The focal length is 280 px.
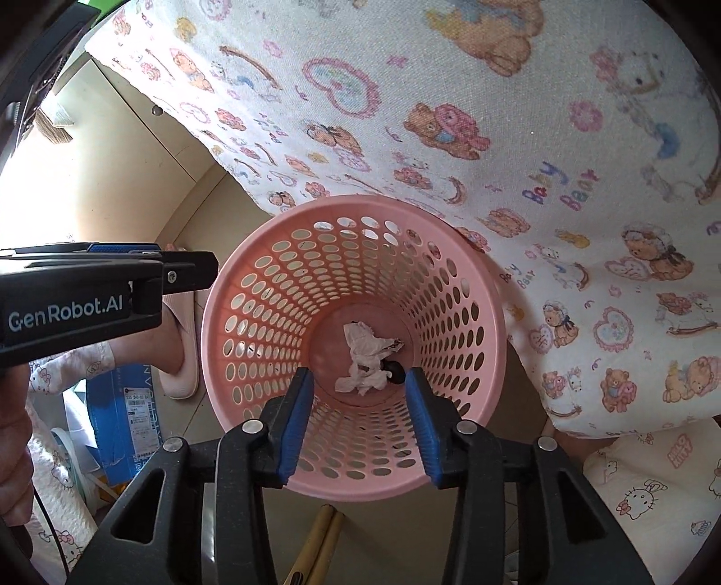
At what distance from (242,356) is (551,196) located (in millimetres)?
264

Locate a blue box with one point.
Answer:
(131, 414)

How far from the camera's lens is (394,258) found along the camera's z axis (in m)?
0.29

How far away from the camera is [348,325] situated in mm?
407

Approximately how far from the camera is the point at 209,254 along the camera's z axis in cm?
12.1

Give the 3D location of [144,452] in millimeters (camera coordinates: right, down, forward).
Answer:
(-384, 266, 325)

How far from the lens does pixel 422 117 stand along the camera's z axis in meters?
0.08

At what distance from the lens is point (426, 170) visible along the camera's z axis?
127mm

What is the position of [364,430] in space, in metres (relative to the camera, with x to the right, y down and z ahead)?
(0.005, 0.149, 0.299)

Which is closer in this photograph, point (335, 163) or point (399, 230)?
point (335, 163)

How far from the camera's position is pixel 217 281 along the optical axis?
0.21 m

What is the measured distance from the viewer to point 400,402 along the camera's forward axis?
35.4cm

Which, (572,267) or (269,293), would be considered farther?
(269,293)

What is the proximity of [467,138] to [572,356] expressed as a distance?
18.0 centimetres

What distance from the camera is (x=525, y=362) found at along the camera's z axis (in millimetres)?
213

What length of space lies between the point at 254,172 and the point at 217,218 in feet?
0.77

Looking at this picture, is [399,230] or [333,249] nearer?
[399,230]

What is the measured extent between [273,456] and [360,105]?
129 millimetres

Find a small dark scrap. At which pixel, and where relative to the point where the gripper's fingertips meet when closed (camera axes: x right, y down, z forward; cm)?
(395,374), offset (5.0, 6.7, 26.1)
